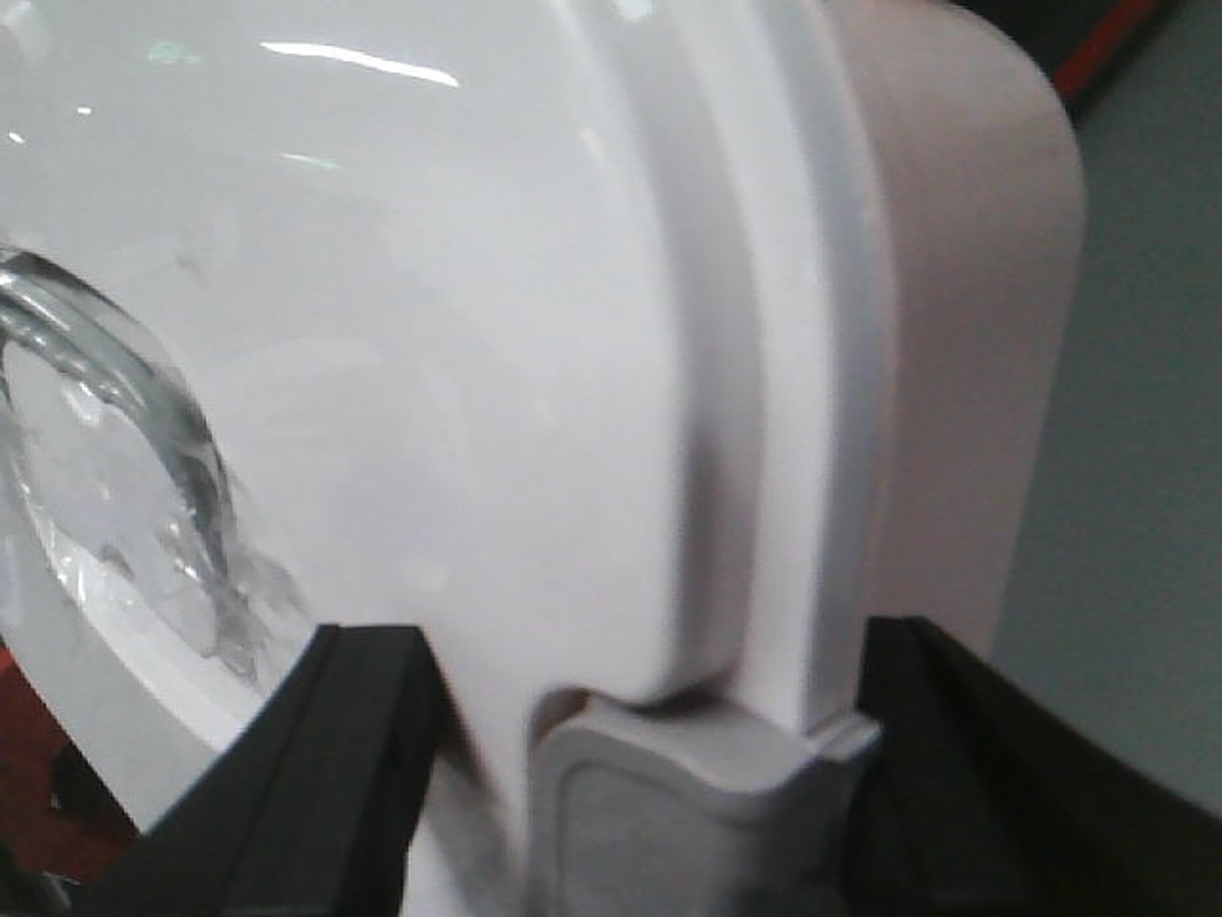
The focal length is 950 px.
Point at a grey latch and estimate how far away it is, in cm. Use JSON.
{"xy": [688, 801], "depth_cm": 8.3}
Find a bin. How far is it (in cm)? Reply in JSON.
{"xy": [478, 287], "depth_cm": 8.8}
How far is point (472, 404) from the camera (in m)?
0.09
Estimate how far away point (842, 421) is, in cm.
8.3
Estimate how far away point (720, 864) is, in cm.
8.2
